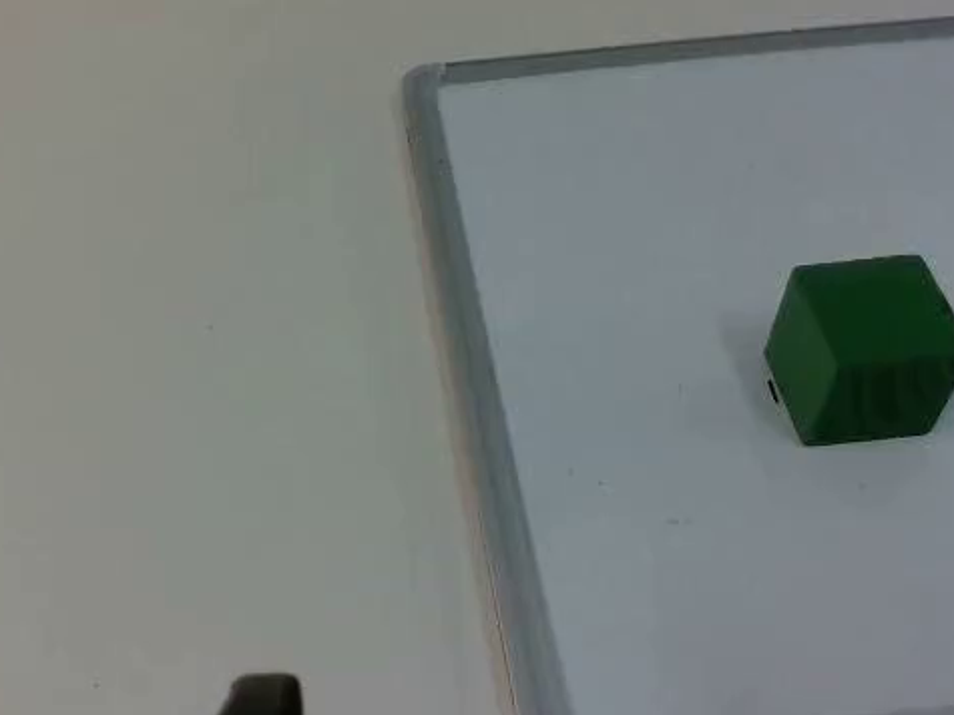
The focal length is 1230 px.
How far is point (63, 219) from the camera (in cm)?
58.4
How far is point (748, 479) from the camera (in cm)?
46.6
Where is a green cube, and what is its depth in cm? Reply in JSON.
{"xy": [868, 348], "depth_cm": 43.2}
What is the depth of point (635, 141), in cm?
59.7
